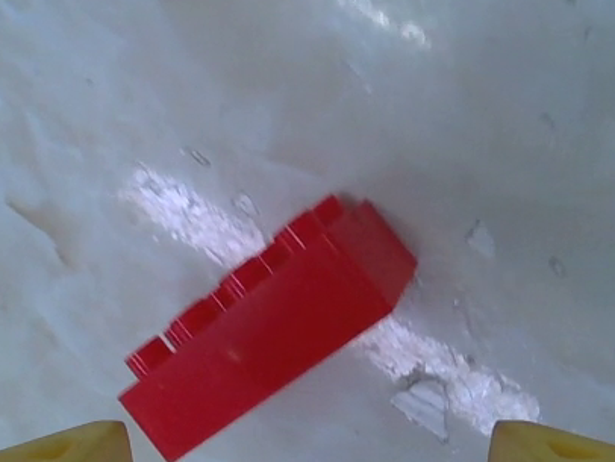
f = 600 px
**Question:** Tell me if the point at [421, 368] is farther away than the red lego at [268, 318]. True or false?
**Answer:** True.

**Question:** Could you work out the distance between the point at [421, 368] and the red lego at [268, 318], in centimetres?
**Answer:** 4.5 centimetres.

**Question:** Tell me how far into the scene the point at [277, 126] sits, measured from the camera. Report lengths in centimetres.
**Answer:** 13.6 centimetres.

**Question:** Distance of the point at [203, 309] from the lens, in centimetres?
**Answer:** 12.3 centimetres.

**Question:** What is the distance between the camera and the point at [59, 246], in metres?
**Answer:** 0.164 metres.

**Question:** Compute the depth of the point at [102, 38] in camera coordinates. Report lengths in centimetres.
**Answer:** 14.6 centimetres.

